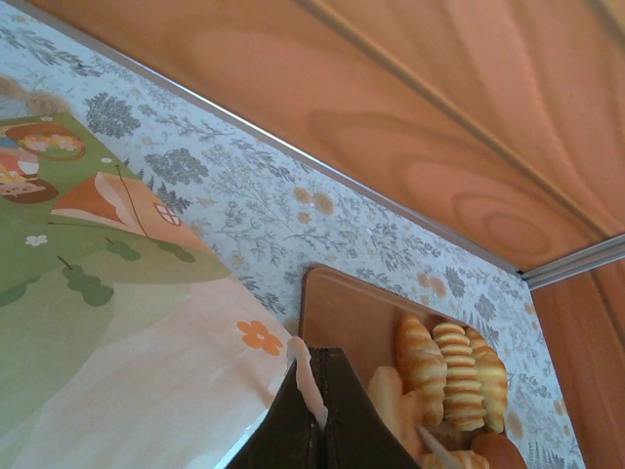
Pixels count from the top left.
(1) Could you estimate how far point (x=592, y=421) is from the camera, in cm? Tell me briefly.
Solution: About 73.7 cm.
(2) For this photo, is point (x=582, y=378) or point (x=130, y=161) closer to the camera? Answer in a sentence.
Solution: Pretty sure it's point (x=130, y=161).
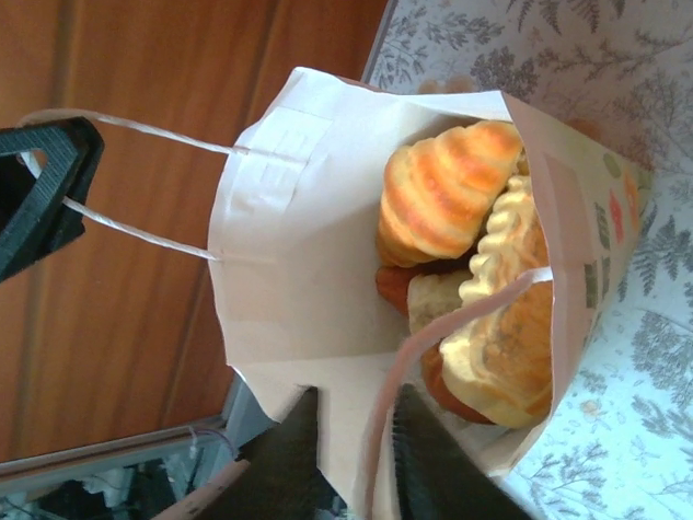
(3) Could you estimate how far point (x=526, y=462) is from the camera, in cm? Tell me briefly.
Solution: About 38.4 cm.
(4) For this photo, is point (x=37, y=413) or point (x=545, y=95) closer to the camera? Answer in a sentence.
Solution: Pretty sure it's point (x=545, y=95).
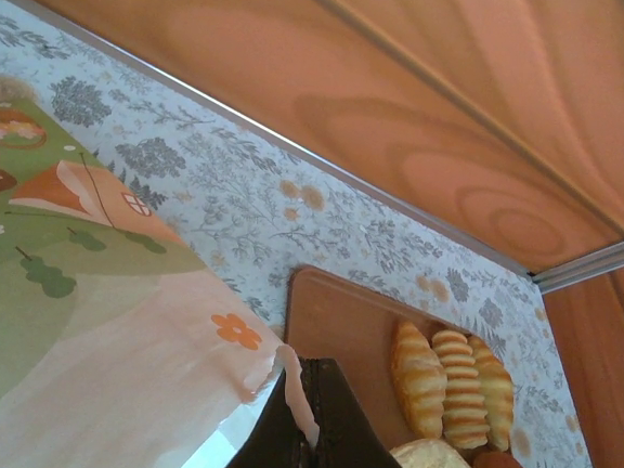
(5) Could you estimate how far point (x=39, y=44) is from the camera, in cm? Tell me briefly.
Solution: About 42.7 cm.
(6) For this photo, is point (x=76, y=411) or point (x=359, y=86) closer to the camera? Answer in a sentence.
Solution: Pretty sure it's point (x=76, y=411).
